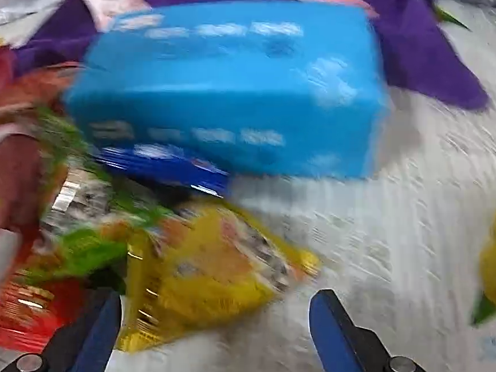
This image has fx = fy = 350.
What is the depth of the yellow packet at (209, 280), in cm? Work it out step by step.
Real size ≈ 4.8 cm
Edge pixels: (185, 207), (223, 322)
Apparent size = sqrt((223 - 185)^2 + (322 - 207)^2) = 121 px
Distance from the camera = focal length * real size / apparent size = 350 * 4.8 / 121 = 13.9 cm
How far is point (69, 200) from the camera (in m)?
0.131
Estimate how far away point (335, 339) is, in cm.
9.3
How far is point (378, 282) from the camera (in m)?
0.145
